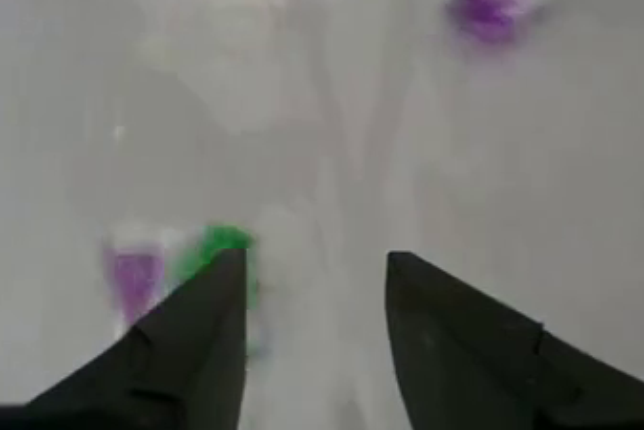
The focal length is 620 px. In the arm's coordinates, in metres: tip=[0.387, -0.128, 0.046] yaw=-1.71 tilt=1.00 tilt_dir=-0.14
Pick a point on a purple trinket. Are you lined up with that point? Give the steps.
Purple trinket: pixel (482, 2)
Where the gripper would land if lowered vertically: (305, 370)
Gap right in the image ≈ 0.065 m
Gap up in the image ≈ 0.124 m
Image right, in the arm's axes = (cos(yaw), sin(yaw)) = (cos(-1.71), sin(-1.71)) = (-0.139, -0.990)
Image up, in the arm's axes = (-sin(yaw), cos(yaw)) = (0.990, -0.139)
Move = gap right × image right + gap up × image up = 0.065 × (-0.139, -0.990) + 0.124 × (0.990, -0.139) = (0.114, -0.082) m
Target = tip + move = (0.387, -0.128) + (0.114, -0.082) = (0.501, -0.210) m
Distance to move = √(0.114² + (-0.082)²) = 0.140 m
Lined up (within 0.02 m)? 0.140 ≥ 0.02, so no
